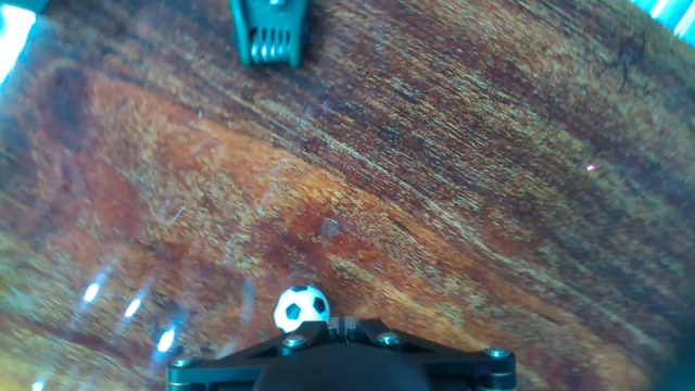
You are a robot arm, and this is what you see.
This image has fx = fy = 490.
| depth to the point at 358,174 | 32.2 cm |
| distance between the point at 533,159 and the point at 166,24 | 24.8 cm |
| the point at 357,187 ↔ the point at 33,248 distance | 21.5 cm |
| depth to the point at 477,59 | 31.2 cm |
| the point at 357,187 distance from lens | 32.4 cm |
